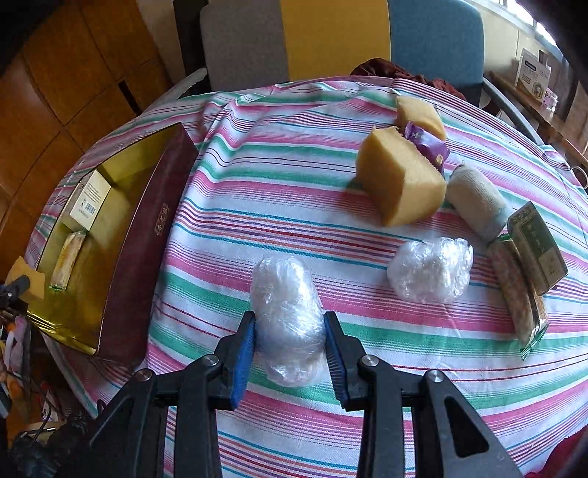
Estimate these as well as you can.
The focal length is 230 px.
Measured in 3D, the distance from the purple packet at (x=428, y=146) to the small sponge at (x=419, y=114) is 6 centimetres.
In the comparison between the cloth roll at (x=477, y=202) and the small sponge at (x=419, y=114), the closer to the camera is the cloth roll.
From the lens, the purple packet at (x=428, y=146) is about 18 centimetres away.
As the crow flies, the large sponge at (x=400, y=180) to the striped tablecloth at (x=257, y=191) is 13 centimetres.
